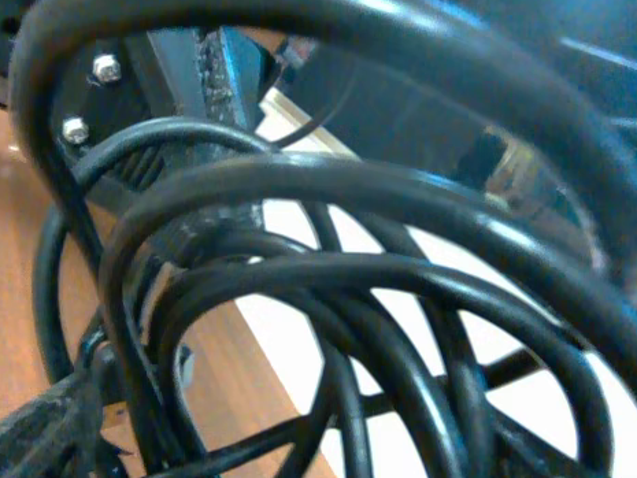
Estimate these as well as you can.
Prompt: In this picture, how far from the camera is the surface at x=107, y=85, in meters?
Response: 0.123 meters.

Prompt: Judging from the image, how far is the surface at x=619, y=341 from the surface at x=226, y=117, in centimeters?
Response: 10.5 centimeters.

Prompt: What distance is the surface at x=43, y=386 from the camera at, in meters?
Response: 0.499 meters.

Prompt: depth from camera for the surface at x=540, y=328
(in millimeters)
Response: 82 millimeters.

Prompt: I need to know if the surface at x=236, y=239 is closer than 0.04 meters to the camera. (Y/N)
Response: N.

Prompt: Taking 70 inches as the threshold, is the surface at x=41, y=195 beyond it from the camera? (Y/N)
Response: N.

